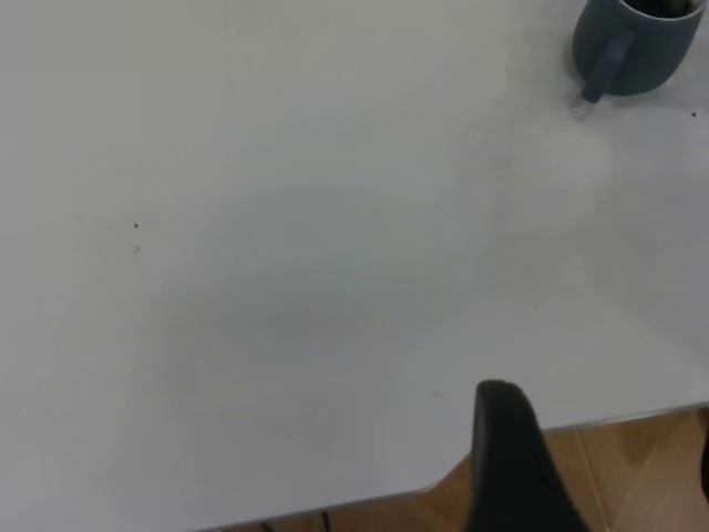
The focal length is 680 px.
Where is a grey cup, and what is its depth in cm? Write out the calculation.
Position in the image: (639, 45)
Endpoints: (572, 51), (687, 51)
Size in pixels = 687 - 572 = 115 px
Physical size ≈ 9.3 cm
Distance from the camera = focal length · physical size / size in pixels = 680 · 9.3 / 115 = 55.0 cm
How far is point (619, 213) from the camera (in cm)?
55.3
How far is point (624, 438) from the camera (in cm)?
142.8
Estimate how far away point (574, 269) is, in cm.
53.1
